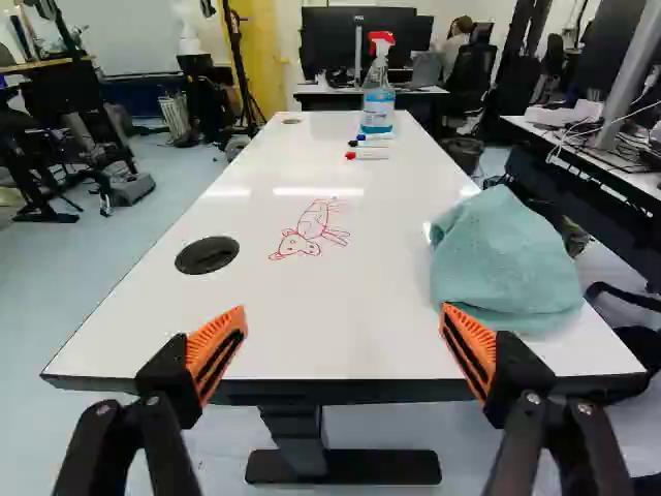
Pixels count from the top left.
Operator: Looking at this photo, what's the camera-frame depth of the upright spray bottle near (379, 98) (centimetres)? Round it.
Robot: around 78 centimetres
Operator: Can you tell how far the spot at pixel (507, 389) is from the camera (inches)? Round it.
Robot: around 4 inches
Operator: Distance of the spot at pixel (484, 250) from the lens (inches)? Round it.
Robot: around 11 inches
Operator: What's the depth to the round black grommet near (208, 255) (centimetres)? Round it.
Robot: around 36 centimetres
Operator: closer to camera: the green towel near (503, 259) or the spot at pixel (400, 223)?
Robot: the green towel near (503, 259)
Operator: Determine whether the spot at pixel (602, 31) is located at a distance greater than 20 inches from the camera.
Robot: yes
